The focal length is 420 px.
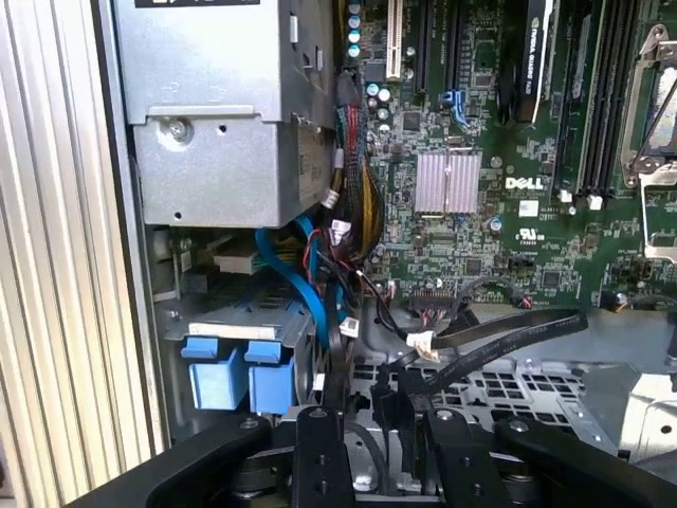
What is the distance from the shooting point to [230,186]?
17.5cm

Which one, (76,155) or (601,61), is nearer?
(601,61)

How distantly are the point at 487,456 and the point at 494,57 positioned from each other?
0.27m

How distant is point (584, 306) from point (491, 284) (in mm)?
73

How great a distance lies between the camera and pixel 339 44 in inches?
11.08

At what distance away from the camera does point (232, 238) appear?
268 millimetres

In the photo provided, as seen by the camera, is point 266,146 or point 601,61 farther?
point 601,61

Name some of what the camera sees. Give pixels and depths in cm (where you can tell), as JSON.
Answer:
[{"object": "flat black disk wire", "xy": [501, 345]}, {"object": "perforated metal cage", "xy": [508, 386], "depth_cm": 32.2}]

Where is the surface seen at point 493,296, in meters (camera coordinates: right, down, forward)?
(0.119, 0.030, 0.322)

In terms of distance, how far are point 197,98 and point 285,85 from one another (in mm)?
36

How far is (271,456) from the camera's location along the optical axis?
104 millimetres

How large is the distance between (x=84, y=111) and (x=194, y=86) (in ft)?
0.81

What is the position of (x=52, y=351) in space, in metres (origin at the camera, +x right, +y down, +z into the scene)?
(-0.285, 0.093, 0.411)

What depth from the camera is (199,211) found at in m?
0.18

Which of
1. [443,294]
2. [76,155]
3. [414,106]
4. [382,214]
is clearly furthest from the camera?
[76,155]

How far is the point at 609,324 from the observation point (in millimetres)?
329

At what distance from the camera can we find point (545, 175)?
29.4 centimetres

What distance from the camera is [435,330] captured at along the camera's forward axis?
317 millimetres
